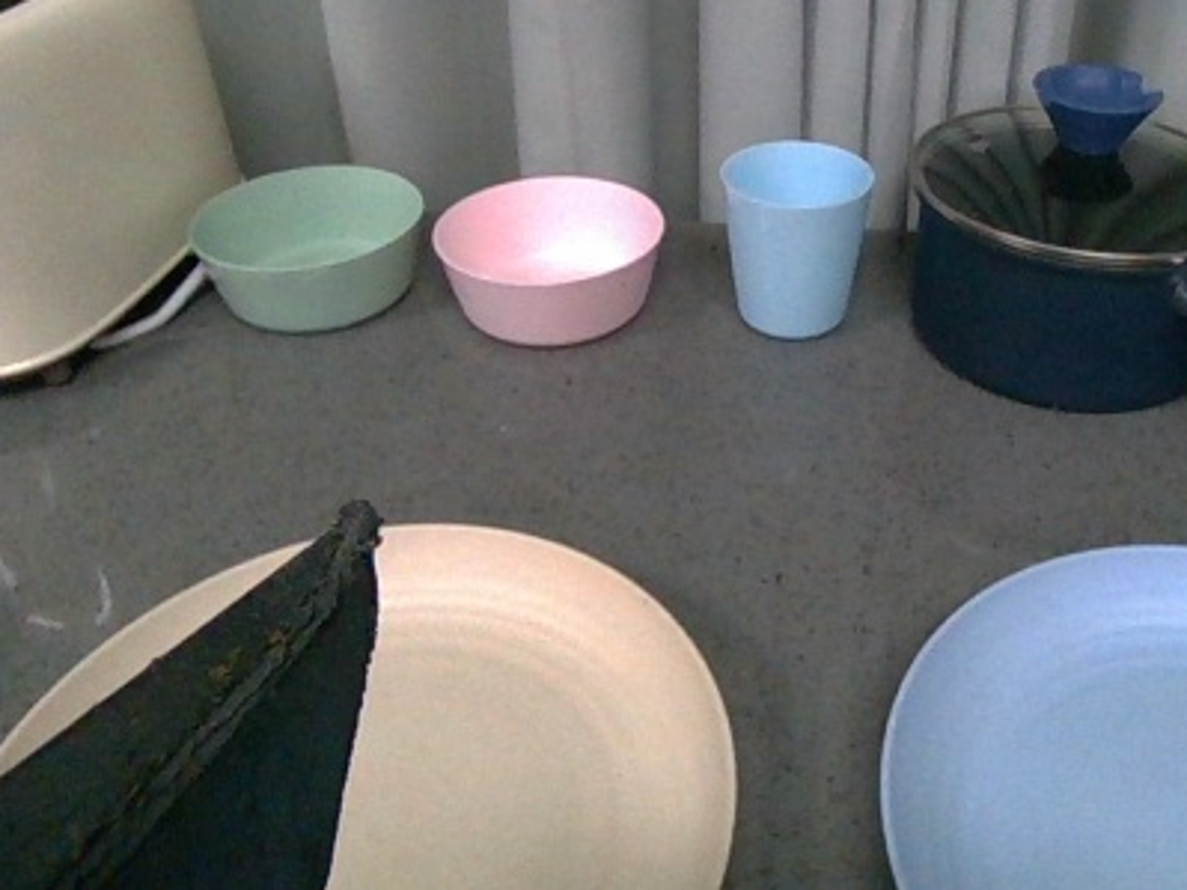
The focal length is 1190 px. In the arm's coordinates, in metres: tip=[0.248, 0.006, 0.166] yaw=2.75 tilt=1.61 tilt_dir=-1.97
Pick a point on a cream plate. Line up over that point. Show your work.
Cream plate: pixel (522, 787)
Going straight down, the gripper lands: below the picture
Offset right in the picture ≈ -0.084 m
Offset up in the picture ≈ 0.173 m
Picture right, in the arm's axes = (cos(yaw), sin(yaw)) = (cos(2.75), sin(2.75)) = (-0.924, 0.382)
Picture up, in the arm's axes = (-sin(yaw), cos(yaw)) = (-0.382, -0.924)
Move = offset right × picture right + offset up × picture up = -0.084 × (-0.924, 0.382) + 0.173 × (-0.382, -0.924) = (0.012, -0.192) m
Goal = tip + move = (0.248, 0.006) + (0.012, -0.192) = (0.260, -0.186) m
Distance to move = √(0.012² + (-0.192)²) = 0.192 m
Lined up to begin with (within 0.02 m)? 0.192 ≥ 0.02, so no
